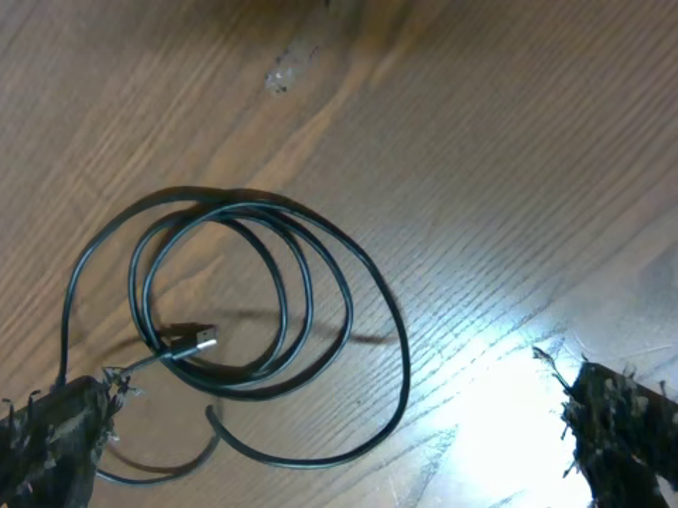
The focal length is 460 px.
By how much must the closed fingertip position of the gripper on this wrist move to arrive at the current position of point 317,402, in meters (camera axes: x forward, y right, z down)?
(0.209, -0.012, 0.064)

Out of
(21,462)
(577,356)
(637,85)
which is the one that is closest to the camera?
(21,462)

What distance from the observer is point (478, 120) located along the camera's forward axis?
255mm

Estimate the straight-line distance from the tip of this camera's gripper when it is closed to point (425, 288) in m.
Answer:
0.191

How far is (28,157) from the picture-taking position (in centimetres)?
30.2

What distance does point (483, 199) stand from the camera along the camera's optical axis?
26.3 cm

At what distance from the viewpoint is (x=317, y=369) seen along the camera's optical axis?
299mm

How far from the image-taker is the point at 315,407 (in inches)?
12.00

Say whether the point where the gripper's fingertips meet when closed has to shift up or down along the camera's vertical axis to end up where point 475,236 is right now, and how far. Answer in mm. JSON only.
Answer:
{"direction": "up", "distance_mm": 45}

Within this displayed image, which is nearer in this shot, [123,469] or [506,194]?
[506,194]

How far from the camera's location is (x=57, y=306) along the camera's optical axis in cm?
32.2

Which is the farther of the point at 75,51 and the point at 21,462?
the point at 75,51

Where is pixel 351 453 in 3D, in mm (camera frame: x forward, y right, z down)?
(307, 8, 134)

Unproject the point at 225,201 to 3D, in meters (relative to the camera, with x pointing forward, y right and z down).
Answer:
(0.282, -0.071, -0.033)

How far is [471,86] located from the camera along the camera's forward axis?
0.828 ft

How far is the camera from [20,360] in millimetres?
336

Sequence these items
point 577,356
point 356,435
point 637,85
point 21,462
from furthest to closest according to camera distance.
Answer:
point 356,435
point 577,356
point 637,85
point 21,462

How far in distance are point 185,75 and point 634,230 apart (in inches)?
10.80

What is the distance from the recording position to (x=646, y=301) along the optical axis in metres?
0.260

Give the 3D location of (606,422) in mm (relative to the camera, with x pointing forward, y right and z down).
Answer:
(80, 46, 29)

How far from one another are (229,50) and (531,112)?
6.94 inches

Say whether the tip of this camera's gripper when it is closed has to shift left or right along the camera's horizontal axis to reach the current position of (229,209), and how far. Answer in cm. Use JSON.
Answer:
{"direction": "left", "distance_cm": 6.6}

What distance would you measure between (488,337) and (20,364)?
1.102ft

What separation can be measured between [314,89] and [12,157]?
0.215 m

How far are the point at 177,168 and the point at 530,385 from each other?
0.841 feet

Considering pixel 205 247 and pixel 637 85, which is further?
pixel 205 247

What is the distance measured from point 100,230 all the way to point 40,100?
0.305ft
